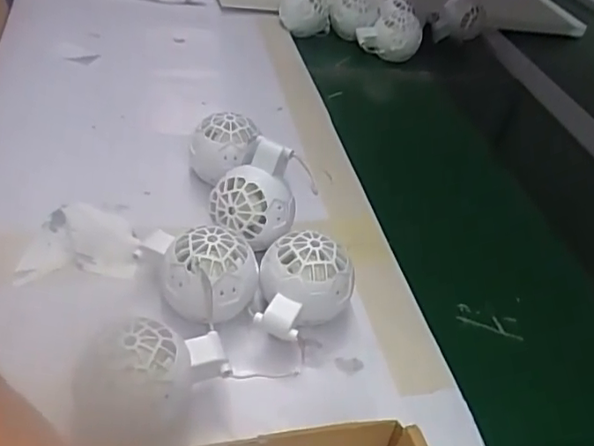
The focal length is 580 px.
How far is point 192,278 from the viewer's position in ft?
1.18

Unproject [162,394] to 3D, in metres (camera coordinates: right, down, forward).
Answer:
(-0.070, 0.089, 0.300)

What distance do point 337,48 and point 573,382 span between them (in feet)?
2.39

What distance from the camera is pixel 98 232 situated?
0.41 meters

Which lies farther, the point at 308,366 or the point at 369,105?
the point at 369,105

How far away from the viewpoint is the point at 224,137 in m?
0.48

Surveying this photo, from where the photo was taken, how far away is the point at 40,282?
39.6cm

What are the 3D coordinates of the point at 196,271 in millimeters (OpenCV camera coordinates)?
(-62, 30, 357)

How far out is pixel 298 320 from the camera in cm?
37.6

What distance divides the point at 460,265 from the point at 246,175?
582 mm

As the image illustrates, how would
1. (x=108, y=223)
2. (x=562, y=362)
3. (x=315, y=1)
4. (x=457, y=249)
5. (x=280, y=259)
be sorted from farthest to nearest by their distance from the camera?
(x=562, y=362) → (x=457, y=249) → (x=315, y=1) → (x=108, y=223) → (x=280, y=259)

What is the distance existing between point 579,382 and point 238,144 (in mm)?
859

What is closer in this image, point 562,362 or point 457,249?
point 457,249

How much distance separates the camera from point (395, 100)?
2.459 ft

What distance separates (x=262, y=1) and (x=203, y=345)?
0.53 metres

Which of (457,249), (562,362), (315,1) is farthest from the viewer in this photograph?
(562,362)

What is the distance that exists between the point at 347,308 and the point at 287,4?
0.46 meters

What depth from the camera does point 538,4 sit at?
0.90m

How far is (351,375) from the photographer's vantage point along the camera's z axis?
373 mm

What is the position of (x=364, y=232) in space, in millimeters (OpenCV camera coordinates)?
(55, 8, 480)

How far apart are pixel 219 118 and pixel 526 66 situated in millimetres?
642

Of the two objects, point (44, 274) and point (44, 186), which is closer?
point (44, 274)

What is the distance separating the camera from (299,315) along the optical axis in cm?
37.3
